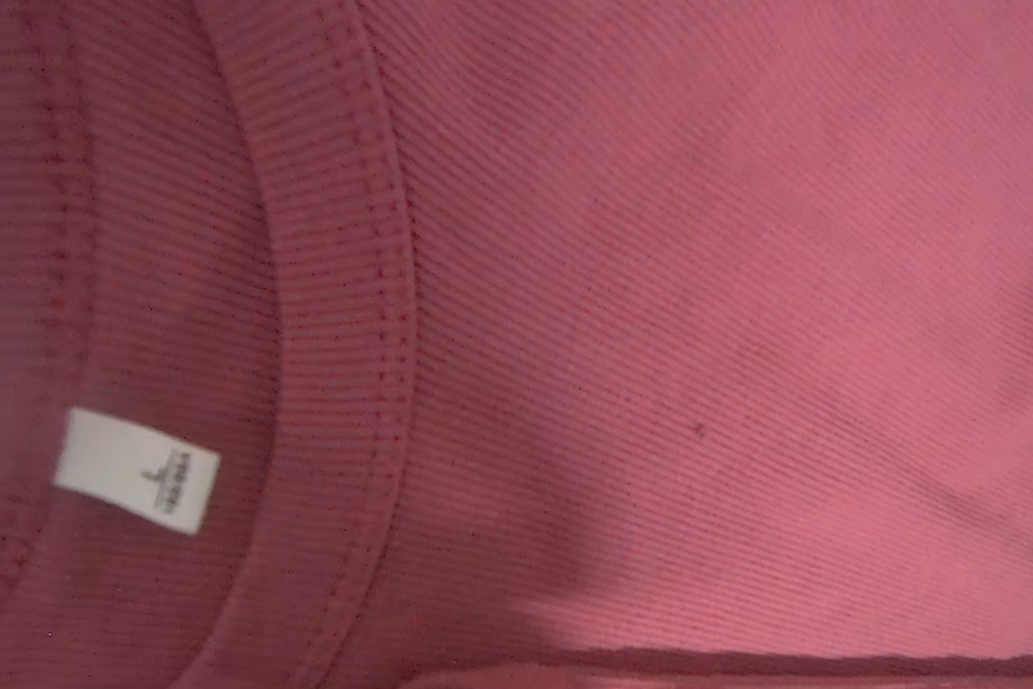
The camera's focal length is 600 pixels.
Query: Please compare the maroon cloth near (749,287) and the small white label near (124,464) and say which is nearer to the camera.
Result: the small white label
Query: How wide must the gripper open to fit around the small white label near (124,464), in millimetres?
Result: roughly 11 mm
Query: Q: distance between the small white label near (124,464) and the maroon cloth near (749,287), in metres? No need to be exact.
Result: roughly 0.10 m
